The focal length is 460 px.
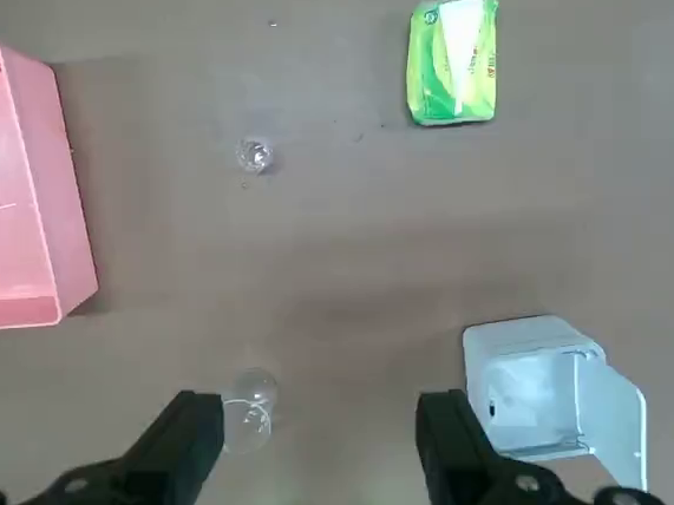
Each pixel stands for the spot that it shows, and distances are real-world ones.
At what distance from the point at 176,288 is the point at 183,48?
315 millimetres

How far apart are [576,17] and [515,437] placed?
0.543 meters

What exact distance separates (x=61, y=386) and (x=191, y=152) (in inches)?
15.81

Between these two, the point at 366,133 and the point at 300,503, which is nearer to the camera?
the point at 366,133

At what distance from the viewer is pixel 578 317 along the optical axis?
639mm

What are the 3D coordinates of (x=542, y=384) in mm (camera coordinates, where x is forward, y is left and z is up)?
(601, -276, -177)

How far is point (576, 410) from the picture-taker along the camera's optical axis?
56.9 cm

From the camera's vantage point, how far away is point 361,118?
59.1cm

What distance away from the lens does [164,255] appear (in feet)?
2.086

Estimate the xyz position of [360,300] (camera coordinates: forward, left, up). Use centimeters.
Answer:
(64.2, -3.4, -6.7)

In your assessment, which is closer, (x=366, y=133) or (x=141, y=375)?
(x=366, y=133)

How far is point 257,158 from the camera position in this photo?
60.5cm

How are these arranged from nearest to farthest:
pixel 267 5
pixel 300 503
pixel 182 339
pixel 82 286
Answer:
1. pixel 267 5
2. pixel 82 286
3. pixel 182 339
4. pixel 300 503

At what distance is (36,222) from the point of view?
0.628 meters

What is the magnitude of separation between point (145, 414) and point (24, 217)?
327 mm

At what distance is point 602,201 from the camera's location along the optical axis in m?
0.603

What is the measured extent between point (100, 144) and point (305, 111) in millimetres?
272

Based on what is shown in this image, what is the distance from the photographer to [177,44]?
579 mm

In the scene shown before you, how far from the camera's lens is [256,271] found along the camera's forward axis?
63.7 cm

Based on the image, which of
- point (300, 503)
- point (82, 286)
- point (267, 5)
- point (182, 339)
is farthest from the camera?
point (300, 503)

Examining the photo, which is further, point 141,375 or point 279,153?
point 141,375

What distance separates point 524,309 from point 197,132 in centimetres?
50.8

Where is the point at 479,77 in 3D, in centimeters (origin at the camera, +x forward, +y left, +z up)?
(52.0, -16.4, 20.2)
